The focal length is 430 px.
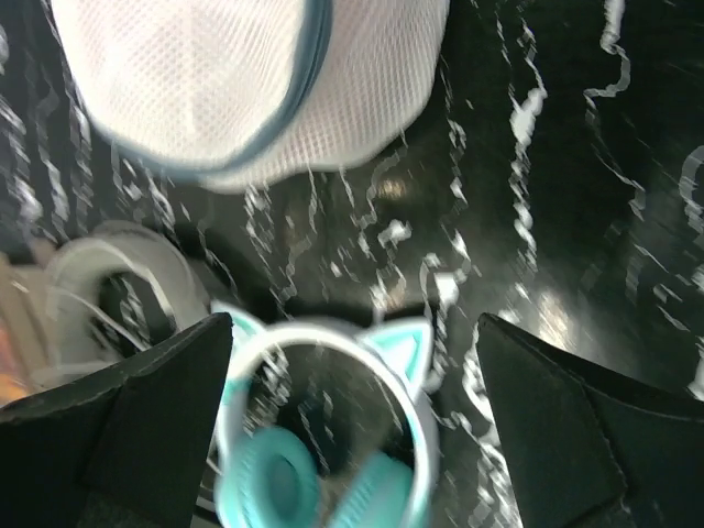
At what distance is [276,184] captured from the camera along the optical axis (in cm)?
31.3

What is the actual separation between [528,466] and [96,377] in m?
0.103

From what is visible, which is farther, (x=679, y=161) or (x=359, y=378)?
(x=359, y=378)

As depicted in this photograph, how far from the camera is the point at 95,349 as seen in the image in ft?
1.370

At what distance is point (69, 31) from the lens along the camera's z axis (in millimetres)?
197

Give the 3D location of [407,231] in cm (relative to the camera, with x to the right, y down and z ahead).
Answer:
(3.3, -2.4, 28.0)

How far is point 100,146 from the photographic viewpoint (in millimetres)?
382

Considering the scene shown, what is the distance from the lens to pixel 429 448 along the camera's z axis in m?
0.280

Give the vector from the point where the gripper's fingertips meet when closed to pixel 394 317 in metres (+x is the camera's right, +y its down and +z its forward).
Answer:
(0.028, 0.014, 0.151)

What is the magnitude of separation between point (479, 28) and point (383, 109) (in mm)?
77

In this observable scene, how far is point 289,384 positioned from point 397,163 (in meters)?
0.201

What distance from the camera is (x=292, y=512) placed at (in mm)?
326

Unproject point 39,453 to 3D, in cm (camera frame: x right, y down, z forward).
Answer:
(-4.5, 2.6, 6.0)

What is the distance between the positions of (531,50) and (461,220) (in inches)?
3.87

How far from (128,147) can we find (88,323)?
28.8 centimetres

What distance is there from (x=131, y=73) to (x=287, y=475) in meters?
0.292

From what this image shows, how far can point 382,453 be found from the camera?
30.7 centimetres

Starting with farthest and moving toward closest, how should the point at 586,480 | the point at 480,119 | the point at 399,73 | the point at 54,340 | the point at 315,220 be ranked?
the point at 54,340 > the point at 315,220 > the point at 480,119 > the point at 399,73 > the point at 586,480

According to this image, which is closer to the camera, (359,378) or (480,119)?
(480,119)

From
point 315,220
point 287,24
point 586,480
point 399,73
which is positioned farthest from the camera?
point 315,220

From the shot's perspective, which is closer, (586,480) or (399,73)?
(586,480)

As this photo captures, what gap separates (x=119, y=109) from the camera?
0.202 m

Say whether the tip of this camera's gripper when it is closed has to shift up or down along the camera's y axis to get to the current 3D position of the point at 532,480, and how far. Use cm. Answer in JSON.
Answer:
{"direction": "down", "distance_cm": 3.2}

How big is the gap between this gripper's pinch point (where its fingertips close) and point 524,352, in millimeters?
61

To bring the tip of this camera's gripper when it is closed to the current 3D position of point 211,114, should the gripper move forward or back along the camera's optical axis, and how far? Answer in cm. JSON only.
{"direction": "forward", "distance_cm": 2.7}

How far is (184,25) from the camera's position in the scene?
0.556 ft

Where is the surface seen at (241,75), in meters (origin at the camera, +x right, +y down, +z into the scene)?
(-0.044, -0.074, 0.163)
